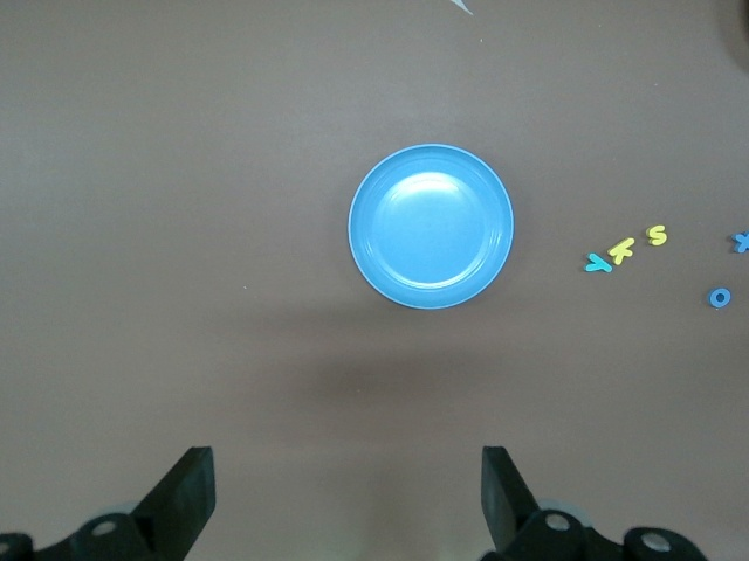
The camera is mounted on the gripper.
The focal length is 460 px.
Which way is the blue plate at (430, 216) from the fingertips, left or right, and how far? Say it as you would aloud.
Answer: right seven centimetres
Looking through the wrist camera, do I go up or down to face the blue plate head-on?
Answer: up
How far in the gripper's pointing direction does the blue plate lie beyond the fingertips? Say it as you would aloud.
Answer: forty-one centimetres
